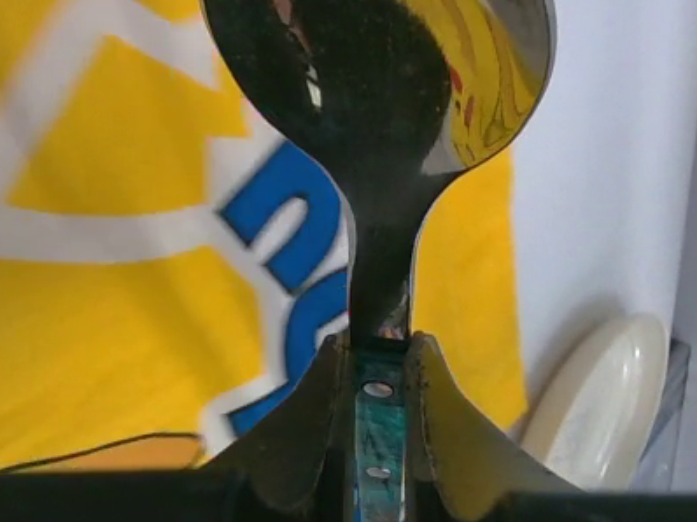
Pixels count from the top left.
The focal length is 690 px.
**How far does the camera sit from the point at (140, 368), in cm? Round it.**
about 18 cm

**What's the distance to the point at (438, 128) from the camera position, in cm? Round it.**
about 11 cm

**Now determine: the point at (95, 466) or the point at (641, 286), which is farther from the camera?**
the point at (641, 286)

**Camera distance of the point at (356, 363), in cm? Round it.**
about 13 cm

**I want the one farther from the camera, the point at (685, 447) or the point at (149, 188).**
the point at (685, 447)

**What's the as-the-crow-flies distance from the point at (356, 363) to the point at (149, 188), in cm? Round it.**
about 7 cm

